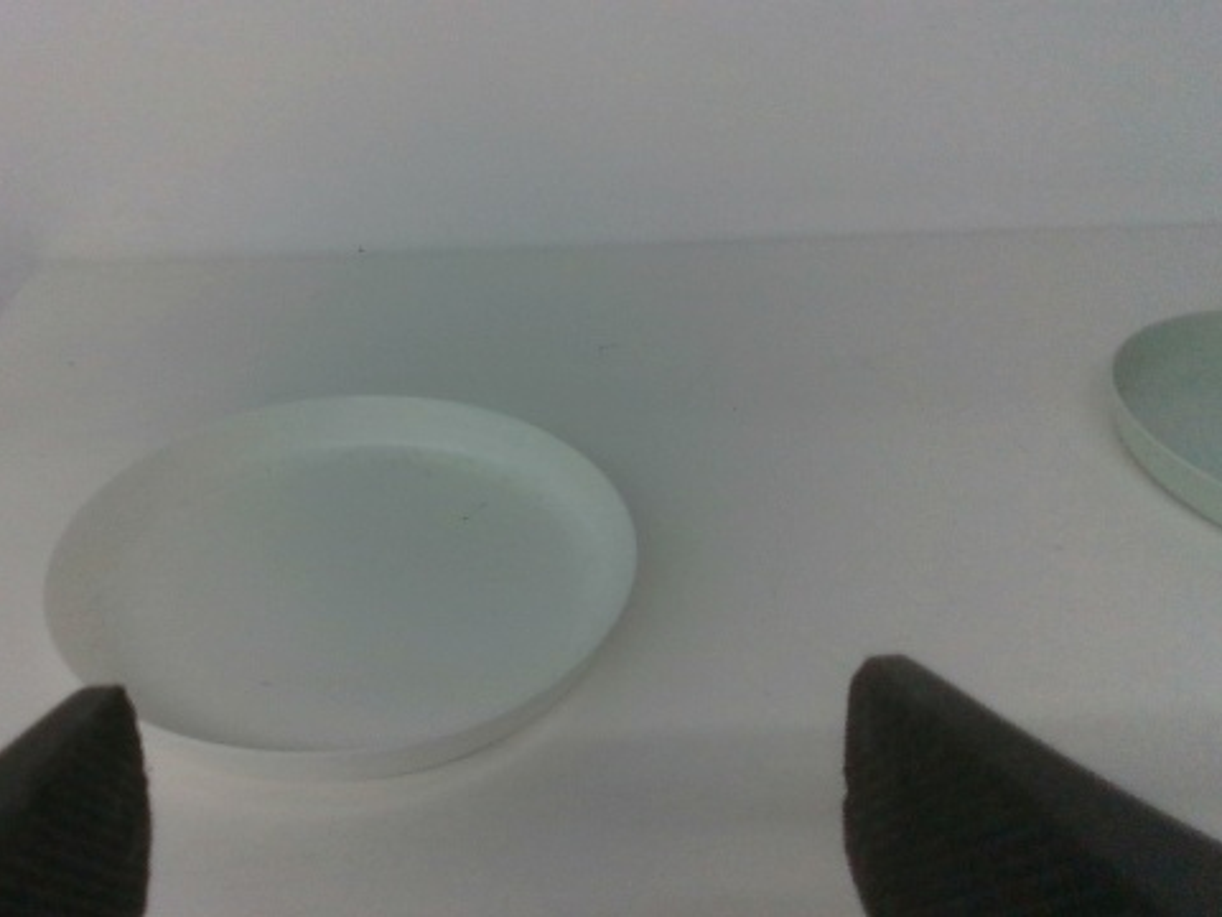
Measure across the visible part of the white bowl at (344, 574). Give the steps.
Actual size ≈ 18.1 cm
Edges: (74, 519), (612, 630)
Size in the image = √((612 − 74)² + (630 − 519)²) = 549 px
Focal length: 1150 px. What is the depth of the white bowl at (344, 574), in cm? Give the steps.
Distance from the camera = focal length × actual size / size in the image = 1150 × 18.1 / 549 = 37.9 cm
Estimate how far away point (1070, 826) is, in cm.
8.2
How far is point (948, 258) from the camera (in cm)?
59.8
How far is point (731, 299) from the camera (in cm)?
56.2
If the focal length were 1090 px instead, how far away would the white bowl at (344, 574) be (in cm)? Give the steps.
Distance from the camera = focal length × actual size / size in the image = 1090 × 18.1 / 549 = 35.9 cm
